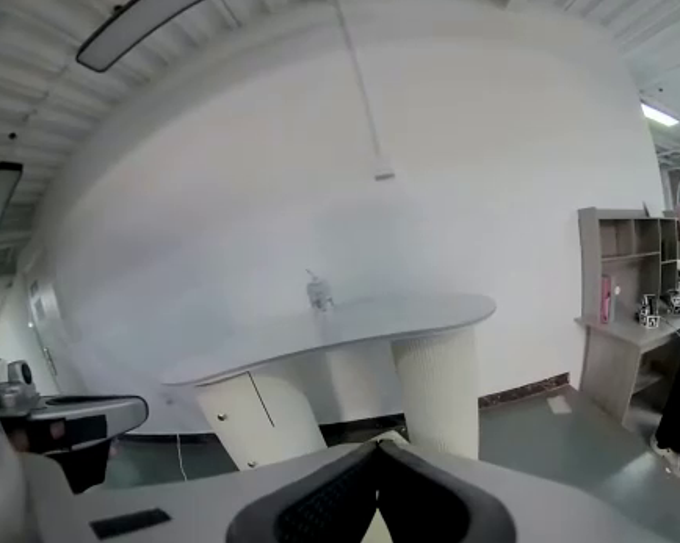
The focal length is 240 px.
Input: Need the camera-distance difference: the surface at (201, 423) minus the surface at (528, 454). [centimeters] Digits only.
Output: 71.1
Input: How much distance lies between the surface at (276, 146) and the surface at (176, 327), point to point? [centimeters] Digits only.
Output: 112.6
Input: What's the distance to the surface at (195, 154) from the camera position? [centimeters] Digits only.
Output: 119.7
Input: Less than 150 centimeters between the lens and the surface at (514, 218)? (yes/no)
Output: Yes.
Input: is the surface at (434, 302) behind the surface at (276, 146) depth-wise
(yes/no)
Output: No.
Input: what depth is the surface at (176, 327) at
[centimeters] Digits only.
Output: 127.9
Input: If I drew a straight line from the surface at (201, 423) to the surface at (195, 154), how long would it be? [centimeters] Digits only.
Output: 162.1
